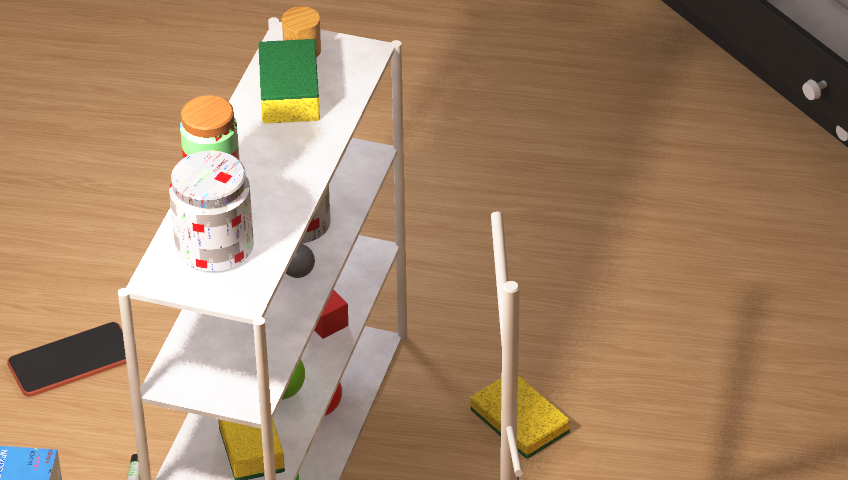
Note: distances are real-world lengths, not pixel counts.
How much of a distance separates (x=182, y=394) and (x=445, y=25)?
45.00 inches

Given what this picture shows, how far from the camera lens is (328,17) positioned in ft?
13.141

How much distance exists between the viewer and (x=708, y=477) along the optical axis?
333.9 cm

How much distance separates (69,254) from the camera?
3641mm

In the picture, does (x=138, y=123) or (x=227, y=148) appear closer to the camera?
(x=227, y=148)

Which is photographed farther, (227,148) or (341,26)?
(341,26)

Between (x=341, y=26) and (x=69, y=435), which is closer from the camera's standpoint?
(x=69, y=435)

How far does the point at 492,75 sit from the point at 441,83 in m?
0.075

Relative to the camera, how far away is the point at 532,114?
3.841 meters

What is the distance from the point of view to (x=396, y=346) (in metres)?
3.499

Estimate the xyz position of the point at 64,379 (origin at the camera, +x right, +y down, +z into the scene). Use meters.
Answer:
(-0.457, 0.177, 3.460)

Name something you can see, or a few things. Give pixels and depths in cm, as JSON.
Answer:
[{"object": "sponge", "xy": [531, 416], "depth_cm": 338.3}, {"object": "jar", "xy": [211, 211], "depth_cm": 284.4}]

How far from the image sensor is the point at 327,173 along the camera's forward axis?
3020 mm

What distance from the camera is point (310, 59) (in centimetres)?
310.2

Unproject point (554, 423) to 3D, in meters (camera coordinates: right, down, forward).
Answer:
(0.162, 0.227, 3.374)

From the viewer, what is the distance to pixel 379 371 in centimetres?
346.6

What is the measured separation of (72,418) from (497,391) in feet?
1.755

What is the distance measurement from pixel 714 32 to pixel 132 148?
0.854 m
